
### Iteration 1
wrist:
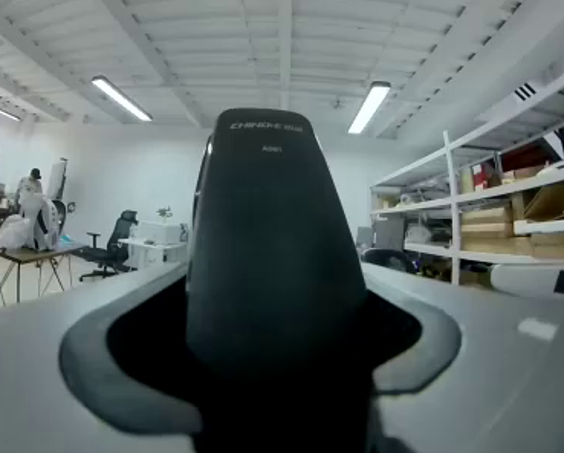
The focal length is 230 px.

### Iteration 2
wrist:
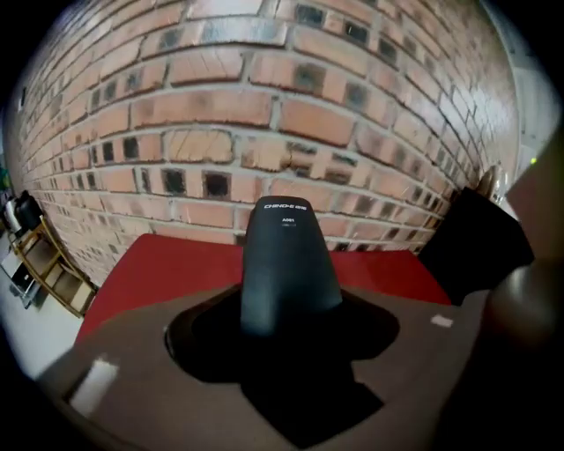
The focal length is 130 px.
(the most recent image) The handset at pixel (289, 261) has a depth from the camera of 9.4 cm.
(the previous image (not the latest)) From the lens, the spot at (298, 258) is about 8.9 cm away.
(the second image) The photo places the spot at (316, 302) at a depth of 8.2 cm.
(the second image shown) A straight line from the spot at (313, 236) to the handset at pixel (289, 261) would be 3.0 cm long.
